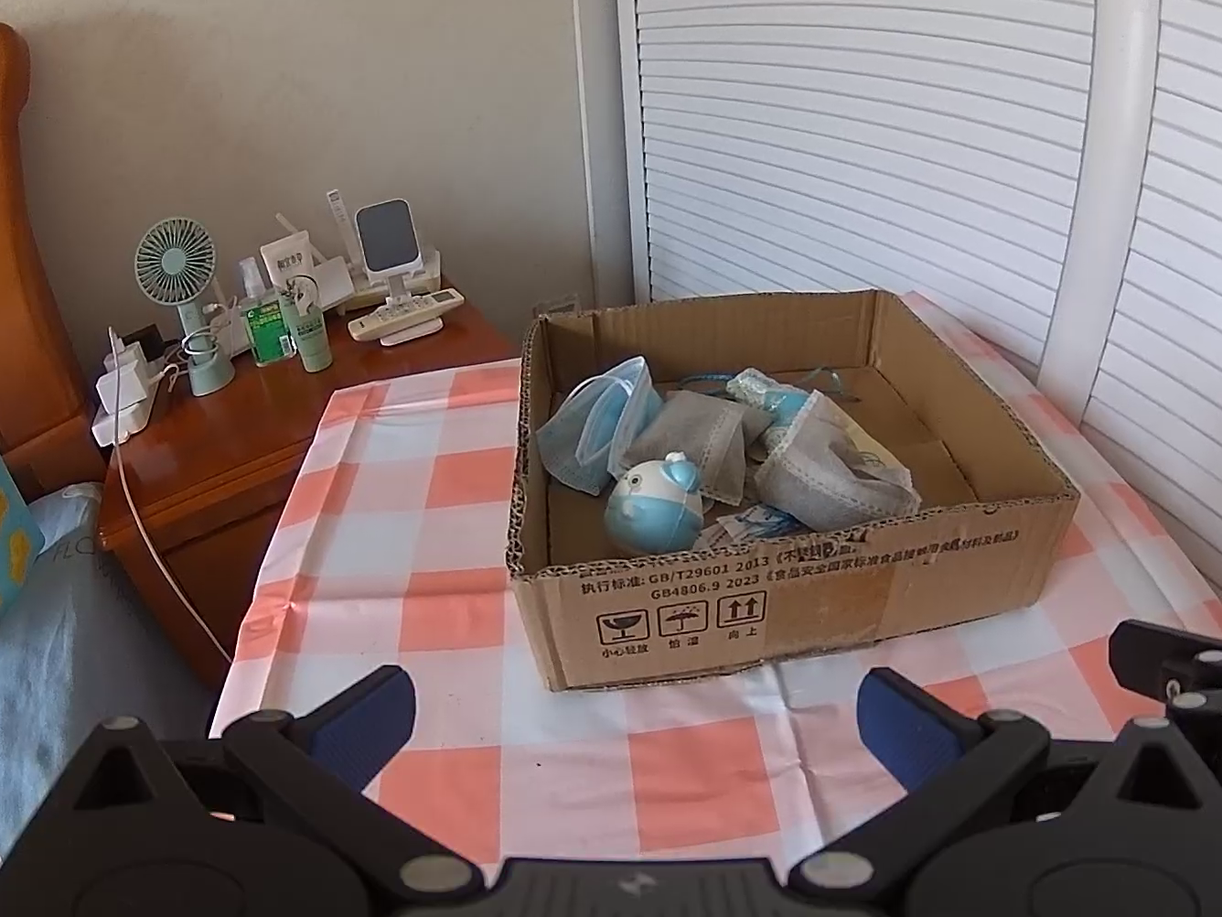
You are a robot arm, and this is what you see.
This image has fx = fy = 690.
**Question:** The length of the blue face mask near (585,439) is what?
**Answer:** approximately 7.6 cm

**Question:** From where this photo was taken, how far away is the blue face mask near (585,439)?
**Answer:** approximately 35.4 cm

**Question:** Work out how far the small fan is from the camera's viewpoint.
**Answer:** approximately 58.4 cm

